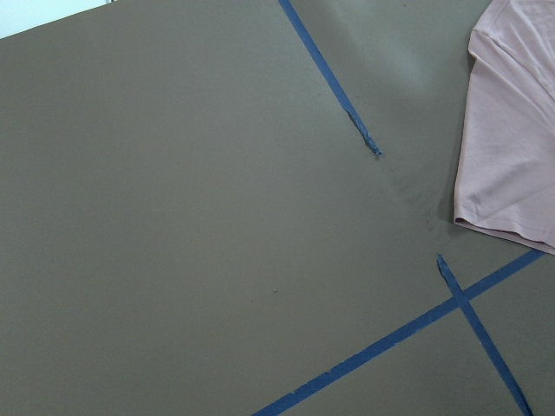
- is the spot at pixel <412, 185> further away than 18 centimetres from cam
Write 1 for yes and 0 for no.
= 1
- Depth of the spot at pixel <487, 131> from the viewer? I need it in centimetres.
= 40.8
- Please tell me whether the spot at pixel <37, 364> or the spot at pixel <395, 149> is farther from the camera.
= spot at pixel <395, 149>
